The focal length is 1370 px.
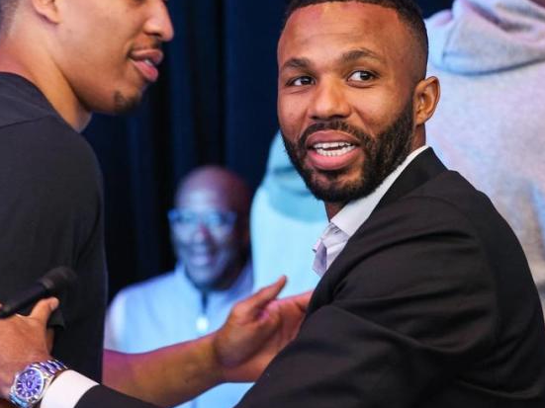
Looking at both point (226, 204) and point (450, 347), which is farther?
point (226, 204)

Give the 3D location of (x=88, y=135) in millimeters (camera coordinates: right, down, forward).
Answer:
(-549, -204, 4081)

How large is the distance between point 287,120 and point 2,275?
421 mm

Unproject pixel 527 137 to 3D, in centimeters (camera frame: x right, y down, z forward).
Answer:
(44, -11, 237)

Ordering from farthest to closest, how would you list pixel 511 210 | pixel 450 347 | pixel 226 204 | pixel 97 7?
pixel 226 204 > pixel 511 210 > pixel 97 7 > pixel 450 347

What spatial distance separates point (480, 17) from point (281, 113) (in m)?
0.79

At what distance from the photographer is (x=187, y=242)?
3770 mm

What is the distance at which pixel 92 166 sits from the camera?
1.73 meters

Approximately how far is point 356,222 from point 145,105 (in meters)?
2.33

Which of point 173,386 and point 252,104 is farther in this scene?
point 252,104

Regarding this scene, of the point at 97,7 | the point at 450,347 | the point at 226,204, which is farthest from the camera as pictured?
the point at 226,204

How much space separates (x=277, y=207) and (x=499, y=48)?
97cm

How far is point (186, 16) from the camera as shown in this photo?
12.8 ft

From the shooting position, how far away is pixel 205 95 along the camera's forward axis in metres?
3.96

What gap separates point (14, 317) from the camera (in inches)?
63.5

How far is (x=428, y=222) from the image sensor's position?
1.56 metres

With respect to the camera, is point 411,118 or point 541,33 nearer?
point 411,118

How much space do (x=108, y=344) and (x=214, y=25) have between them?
37.9 inches

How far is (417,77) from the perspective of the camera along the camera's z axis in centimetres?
178

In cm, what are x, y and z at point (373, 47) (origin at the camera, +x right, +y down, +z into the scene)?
(13, -20, 172)

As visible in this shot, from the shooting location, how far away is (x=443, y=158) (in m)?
2.46

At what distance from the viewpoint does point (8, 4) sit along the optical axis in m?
2.02

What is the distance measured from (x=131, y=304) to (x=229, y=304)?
0.96 ft
